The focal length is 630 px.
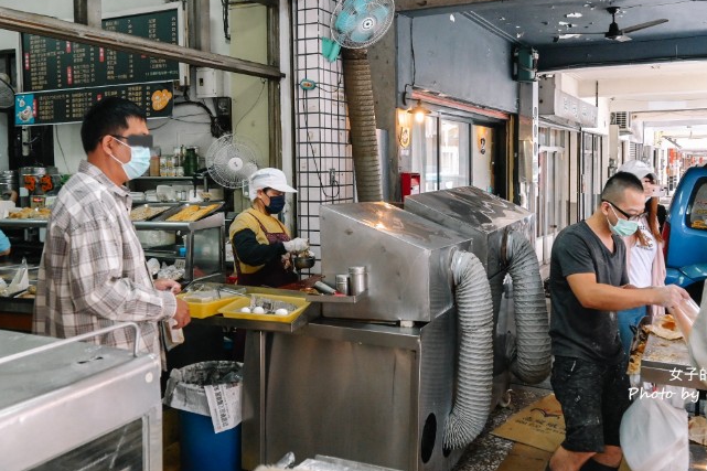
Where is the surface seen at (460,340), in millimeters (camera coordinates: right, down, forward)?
(691, 671, 4076)

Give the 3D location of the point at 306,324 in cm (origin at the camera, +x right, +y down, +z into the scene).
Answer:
(-27, 52, 371)

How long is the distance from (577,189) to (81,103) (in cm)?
1160

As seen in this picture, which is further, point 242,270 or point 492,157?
point 492,157

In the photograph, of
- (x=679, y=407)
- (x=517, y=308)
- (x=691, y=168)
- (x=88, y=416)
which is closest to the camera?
(x=88, y=416)

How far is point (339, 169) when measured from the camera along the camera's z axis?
5.91 metres

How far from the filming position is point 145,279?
3.08 metres

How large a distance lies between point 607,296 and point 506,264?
2.16 metres

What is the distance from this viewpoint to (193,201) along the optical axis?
21.5ft

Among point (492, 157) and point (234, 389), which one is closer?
point (234, 389)

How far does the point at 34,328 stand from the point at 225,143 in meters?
2.97

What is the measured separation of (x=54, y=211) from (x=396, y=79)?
4.17 m

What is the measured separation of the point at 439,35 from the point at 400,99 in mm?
1473

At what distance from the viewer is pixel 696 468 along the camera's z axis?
10.2 ft

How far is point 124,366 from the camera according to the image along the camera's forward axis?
4.82ft

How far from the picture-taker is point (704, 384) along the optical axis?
230 centimetres

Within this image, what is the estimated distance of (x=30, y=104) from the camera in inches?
304

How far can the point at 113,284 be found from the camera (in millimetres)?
2819

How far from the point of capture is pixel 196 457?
3.92m

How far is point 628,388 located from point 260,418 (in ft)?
7.02

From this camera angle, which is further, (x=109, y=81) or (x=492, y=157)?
(x=492, y=157)

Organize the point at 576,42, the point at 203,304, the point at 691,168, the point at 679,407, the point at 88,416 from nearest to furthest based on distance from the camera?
the point at 88,416 → the point at 679,407 → the point at 203,304 → the point at 691,168 → the point at 576,42

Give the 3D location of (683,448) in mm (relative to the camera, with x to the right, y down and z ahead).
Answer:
(1468, 945, 2806)
